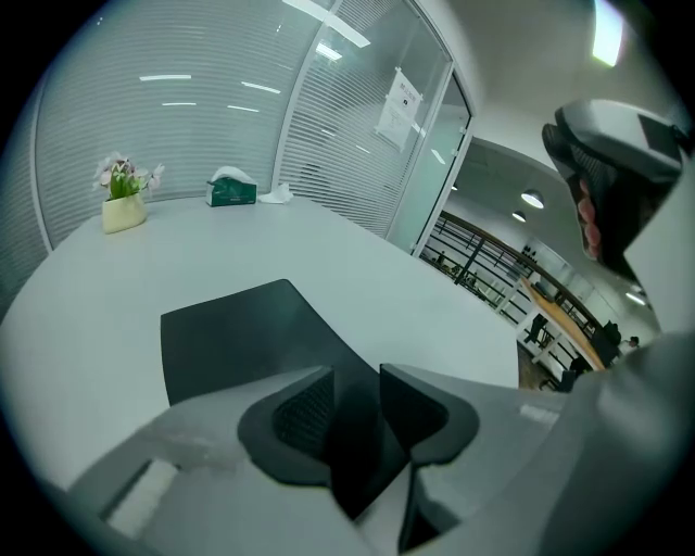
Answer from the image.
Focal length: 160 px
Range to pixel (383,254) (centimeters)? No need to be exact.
Approx. 40 cm
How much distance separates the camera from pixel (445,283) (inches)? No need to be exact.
Approx. 15 in
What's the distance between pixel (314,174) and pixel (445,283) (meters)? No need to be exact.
Approx. 0.77 m
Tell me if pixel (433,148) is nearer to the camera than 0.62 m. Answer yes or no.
No
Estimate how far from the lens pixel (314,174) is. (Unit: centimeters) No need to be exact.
Approx. 73 cm
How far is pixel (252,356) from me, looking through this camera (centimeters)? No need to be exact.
Approx. 11 cm
